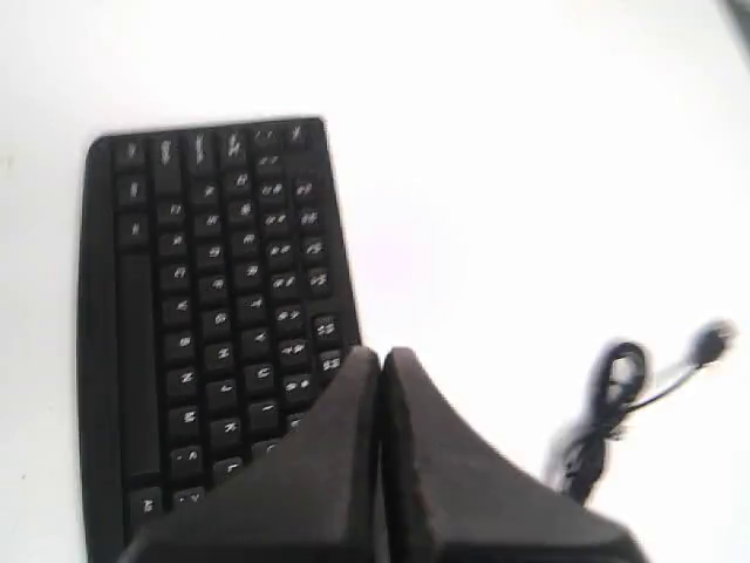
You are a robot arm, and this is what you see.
<question>What depth does the camera see the keyboard near column 198, row 293 at, in centimetres?</question>
<answer>31.3 centimetres.</answer>
<question>Is my end effector aligned on the keyboard near column 198, row 293 inside 4.8 centimetres?</question>
<answer>No.</answer>
